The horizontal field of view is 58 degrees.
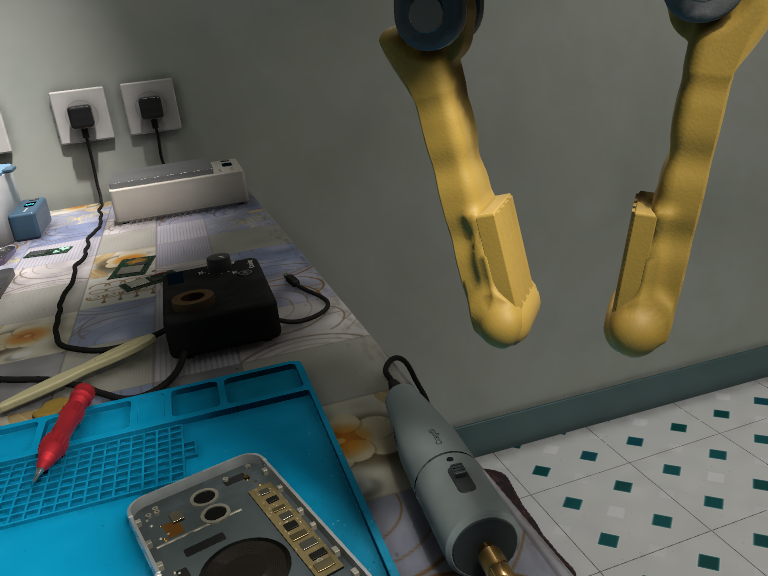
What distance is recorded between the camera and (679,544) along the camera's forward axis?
128.4cm

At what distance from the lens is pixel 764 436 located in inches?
61.46

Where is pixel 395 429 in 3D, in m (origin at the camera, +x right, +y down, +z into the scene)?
(0.006, 0.077, 0.380)

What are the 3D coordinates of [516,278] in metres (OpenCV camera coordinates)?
(0.038, -0.003, 0.199)

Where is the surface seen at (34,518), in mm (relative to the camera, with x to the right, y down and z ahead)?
(-185, 122, 369)

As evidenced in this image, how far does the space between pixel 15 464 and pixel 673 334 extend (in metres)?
1.547

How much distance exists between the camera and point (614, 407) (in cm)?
167.4

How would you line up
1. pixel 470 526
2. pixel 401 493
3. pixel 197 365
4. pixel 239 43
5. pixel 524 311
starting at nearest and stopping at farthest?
pixel 524 311, pixel 470 526, pixel 401 493, pixel 197 365, pixel 239 43

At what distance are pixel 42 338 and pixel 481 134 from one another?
95.9cm

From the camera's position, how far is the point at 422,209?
4.522 feet

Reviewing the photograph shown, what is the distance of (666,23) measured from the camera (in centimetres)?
140.7

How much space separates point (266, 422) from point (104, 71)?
910mm

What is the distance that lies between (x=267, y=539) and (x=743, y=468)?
1.417 m

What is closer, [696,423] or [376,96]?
[376,96]

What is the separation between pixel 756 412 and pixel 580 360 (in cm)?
44.9

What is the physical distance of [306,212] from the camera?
1.312 meters

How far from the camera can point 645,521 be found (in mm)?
1349

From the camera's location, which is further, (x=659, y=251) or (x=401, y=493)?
(x=401, y=493)

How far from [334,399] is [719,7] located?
14.00 inches

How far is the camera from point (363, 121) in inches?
50.76

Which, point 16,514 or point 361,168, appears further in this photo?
point 361,168

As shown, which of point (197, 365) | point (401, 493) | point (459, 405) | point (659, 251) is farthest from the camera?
point (459, 405)

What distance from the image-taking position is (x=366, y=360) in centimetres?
51.2
